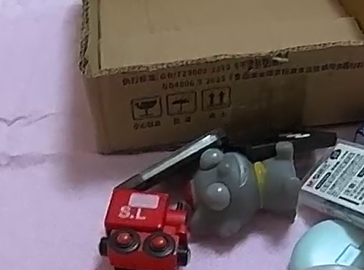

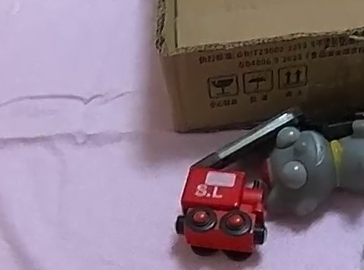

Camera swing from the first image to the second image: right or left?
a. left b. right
a.
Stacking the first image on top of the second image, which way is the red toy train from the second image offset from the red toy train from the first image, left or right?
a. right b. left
a.
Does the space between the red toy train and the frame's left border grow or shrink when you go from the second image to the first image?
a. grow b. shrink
b.
